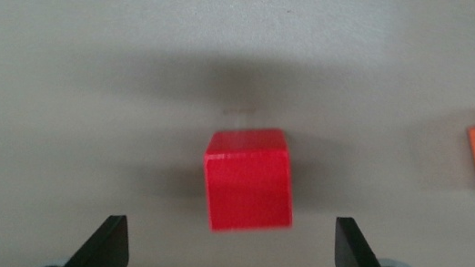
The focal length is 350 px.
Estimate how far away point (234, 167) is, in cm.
21.0
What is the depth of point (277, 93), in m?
0.253
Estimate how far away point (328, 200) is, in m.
0.265
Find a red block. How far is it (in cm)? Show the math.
Position in the image: (247, 179)
Endpoints: (205, 182), (290, 177)
Apparent size = √((290 − 205)² + (182 − 177)²) = 85 px
Real size ≈ 5.1 cm
Distance from the camera = focal length × real size / apparent size = 350 × 5.1 / 85 = 21.0 cm
